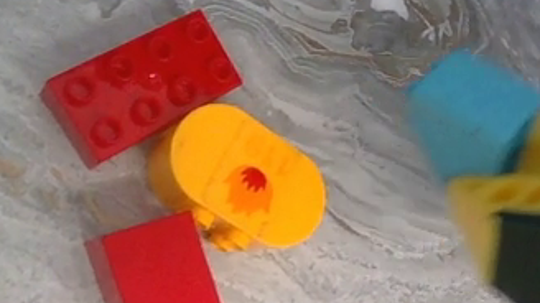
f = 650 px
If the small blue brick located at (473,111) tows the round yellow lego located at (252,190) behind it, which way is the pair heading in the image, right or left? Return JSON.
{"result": "right"}

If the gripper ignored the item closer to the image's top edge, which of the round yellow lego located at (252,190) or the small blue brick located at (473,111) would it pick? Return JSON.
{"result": "the round yellow lego"}

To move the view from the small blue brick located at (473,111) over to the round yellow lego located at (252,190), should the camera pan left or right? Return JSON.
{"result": "left"}

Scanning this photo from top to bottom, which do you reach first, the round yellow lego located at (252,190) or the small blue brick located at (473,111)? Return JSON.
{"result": "the small blue brick"}

